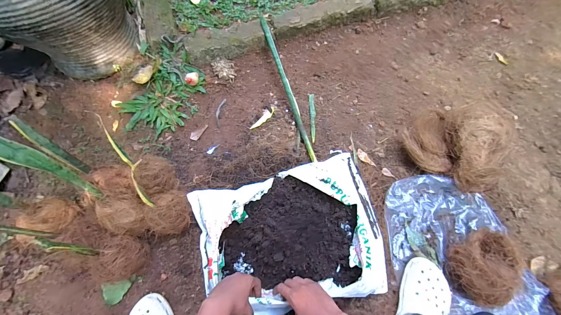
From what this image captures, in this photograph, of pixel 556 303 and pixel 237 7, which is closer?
pixel 556 303

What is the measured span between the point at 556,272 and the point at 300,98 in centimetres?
77.2

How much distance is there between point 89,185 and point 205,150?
0.281m

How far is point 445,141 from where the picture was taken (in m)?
0.689

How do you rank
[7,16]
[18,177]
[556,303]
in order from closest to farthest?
[7,16] < [556,303] < [18,177]

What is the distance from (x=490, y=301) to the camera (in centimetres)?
52.5

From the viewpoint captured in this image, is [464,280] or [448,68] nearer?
[464,280]

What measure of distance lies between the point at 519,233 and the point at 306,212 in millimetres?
559

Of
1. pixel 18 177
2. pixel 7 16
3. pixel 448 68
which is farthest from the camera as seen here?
pixel 448 68

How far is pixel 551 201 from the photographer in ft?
2.227

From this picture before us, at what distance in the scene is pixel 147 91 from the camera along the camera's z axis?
2.498 ft

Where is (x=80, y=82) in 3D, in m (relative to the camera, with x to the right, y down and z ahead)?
(-0.629, -0.235, 0.781)

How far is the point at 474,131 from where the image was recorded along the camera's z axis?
1.988 feet

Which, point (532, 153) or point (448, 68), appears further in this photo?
point (448, 68)

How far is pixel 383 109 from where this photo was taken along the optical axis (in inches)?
30.38

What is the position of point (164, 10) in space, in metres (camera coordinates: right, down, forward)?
(-0.370, -0.470, 0.799)

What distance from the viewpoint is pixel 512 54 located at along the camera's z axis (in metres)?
0.849

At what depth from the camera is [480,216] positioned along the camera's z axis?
2.168ft

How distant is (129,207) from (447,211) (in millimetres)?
790

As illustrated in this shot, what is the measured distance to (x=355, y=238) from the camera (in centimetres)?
61.8

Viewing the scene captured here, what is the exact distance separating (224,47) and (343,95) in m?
0.397

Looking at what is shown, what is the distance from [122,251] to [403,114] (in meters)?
0.818

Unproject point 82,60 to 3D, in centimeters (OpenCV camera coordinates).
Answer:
(-56.5, -27.7, 71.0)
